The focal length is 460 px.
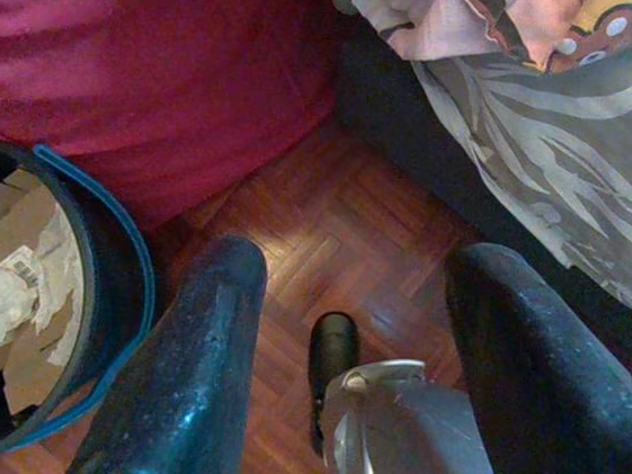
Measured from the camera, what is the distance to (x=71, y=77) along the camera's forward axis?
0.330m

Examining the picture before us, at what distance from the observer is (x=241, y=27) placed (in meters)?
0.412

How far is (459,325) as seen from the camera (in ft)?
0.317

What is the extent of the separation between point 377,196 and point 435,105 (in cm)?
25.4

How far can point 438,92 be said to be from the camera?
0.380 metres

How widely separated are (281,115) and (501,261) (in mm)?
498

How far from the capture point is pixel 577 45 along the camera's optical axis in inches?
8.25

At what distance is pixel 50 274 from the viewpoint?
1.565 ft

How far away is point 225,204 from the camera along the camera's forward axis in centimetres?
64.1

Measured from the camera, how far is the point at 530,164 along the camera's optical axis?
34.9 cm

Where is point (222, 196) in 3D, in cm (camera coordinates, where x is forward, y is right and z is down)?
(64.1, -13.2, -5.7)

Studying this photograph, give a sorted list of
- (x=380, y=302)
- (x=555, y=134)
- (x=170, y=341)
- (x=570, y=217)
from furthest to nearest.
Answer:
(x=380, y=302)
(x=570, y=217)
(x=555, y=134)
(x=170, y=341)

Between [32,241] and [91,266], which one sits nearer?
[91,266]

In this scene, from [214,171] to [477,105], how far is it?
0.316 metres

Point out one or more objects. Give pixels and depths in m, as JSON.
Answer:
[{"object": "wood floor", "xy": [331, 241], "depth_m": 0.640}]

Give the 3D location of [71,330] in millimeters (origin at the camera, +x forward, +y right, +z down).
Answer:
(435, -234, 89)

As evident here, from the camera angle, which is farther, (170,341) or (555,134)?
(555,134)

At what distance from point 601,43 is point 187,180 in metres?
0.425
